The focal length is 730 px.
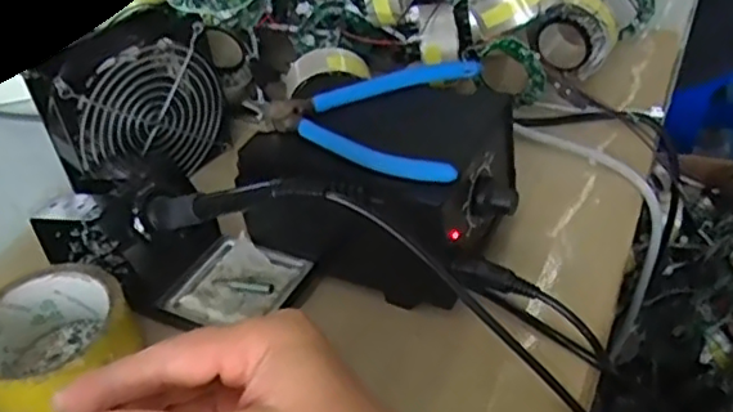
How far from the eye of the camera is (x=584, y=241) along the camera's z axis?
18.95 inches

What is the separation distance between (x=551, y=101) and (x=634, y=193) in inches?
4.04

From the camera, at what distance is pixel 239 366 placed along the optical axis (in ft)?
0.944

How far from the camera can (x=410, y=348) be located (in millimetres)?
406

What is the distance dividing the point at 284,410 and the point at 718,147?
1626mm

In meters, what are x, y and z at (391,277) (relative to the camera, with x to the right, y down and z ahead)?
(0.015, 0.044, 0.443)

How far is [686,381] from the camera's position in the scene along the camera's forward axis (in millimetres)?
786

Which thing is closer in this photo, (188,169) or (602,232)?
(602,232)

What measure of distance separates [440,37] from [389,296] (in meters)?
0.224

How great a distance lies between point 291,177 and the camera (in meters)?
0.425

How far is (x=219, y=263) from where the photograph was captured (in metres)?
0.459

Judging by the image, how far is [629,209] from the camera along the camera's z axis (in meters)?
0.490

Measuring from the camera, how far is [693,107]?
4.167ft

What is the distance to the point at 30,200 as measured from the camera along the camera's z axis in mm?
550

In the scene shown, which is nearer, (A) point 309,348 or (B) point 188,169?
(A) point 309,348

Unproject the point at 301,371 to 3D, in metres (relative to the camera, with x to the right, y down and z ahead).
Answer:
(-0.025, 0.063, 0.276)

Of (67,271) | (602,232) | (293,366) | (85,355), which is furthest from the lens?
(602,232)

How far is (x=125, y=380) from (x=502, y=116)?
268 mm

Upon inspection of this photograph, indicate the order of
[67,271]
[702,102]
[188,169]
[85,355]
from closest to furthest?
[85,355] < [67,271] < [188,169] < [702,102]

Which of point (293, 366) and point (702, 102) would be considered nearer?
point (293, 366)

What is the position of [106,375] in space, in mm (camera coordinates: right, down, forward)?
(-104, 67, 290)

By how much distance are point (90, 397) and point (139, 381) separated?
0.020m

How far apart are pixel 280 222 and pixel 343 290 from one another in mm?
61
